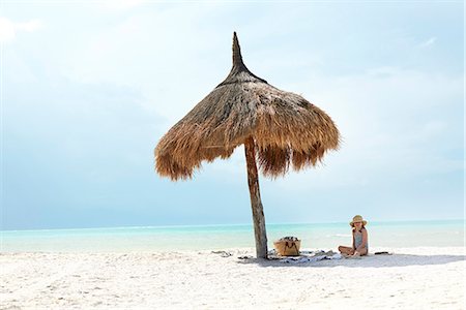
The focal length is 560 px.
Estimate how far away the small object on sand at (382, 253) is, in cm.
835.5
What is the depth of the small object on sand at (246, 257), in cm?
842.2
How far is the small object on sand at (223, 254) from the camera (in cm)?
921.1
